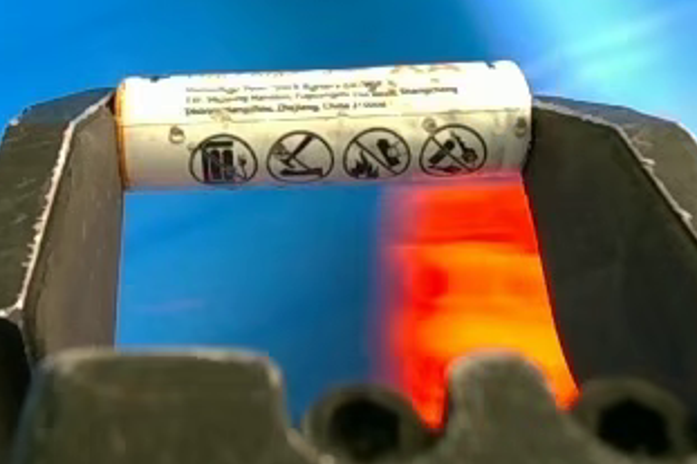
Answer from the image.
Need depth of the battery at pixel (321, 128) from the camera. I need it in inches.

3.9 in

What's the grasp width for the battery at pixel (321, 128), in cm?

1.3 cm

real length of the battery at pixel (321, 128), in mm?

46 mm

